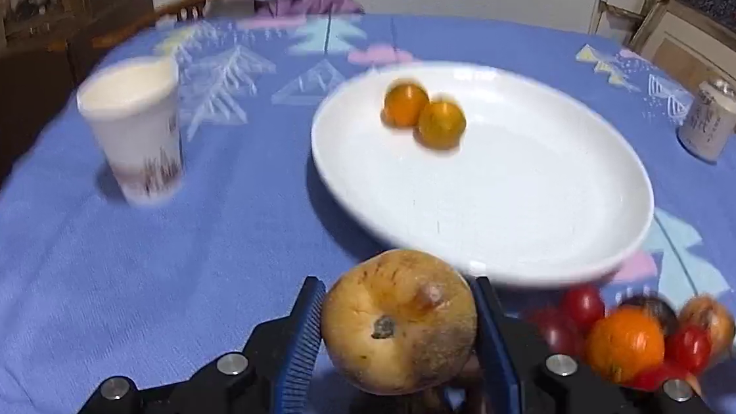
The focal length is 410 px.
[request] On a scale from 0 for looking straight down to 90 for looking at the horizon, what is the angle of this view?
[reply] 46 degrees
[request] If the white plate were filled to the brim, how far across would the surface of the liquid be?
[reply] 244 millimetres
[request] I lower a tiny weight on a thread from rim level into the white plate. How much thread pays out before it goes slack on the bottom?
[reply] 32 millimetres
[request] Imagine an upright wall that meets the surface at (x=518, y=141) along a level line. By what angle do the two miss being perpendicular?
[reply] 4 degrees
